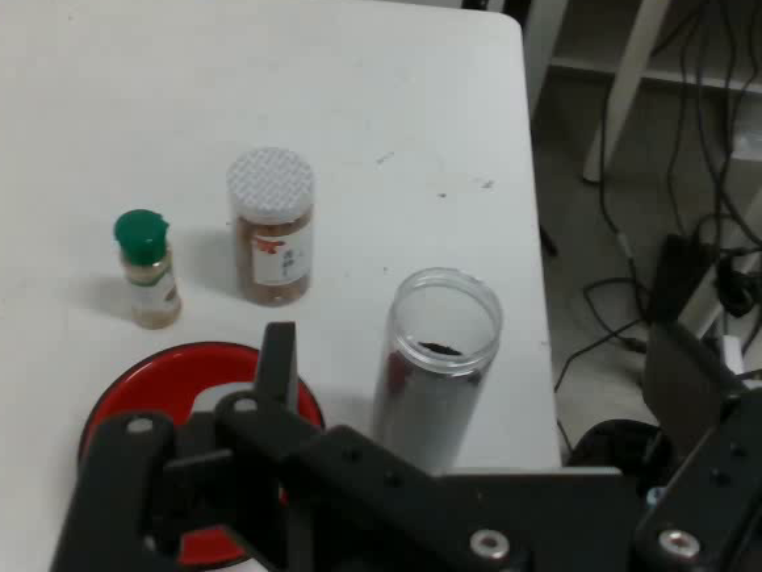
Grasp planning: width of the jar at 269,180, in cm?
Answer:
6.0
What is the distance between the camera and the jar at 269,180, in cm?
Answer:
57.4
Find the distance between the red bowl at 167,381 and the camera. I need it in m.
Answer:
0.547
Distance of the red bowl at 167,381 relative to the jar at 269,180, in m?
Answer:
0.159
